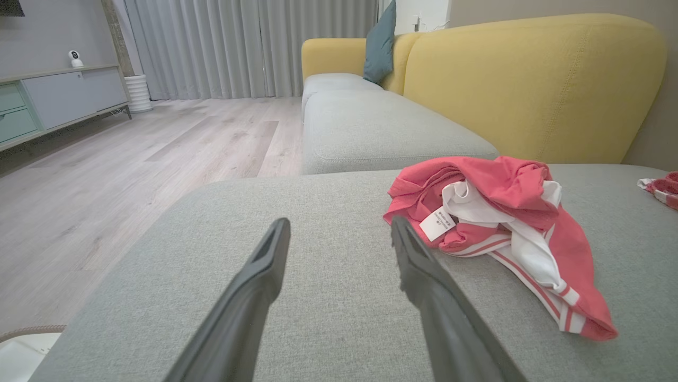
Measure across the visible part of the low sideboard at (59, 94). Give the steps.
Physical size ≈ 38.2 cm
Edges: (55, 70), (65, 126)
Apparent size = √((65 - 55)² + (126 - 70)²) = 57 px
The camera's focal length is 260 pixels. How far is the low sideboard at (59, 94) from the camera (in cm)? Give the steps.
Depth = focal length · physical size / apparent size = 260 · 38.2 / 57 = 174.2 cm
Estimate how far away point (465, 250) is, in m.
0.27
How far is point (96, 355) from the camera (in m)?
0.21
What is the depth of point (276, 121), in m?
2.38
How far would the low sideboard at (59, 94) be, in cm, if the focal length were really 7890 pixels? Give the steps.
Depth = focal length · physical size / apparent size = 7890 · 38.2 / 57 = 5287.7 cm
